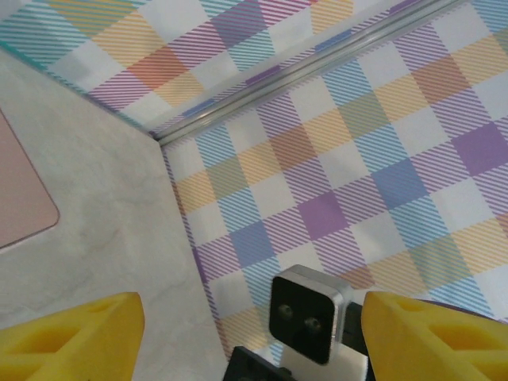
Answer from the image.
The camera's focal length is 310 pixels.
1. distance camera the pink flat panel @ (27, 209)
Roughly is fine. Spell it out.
Ten inches
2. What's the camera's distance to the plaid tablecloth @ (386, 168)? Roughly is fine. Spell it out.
Twenty-seven inches
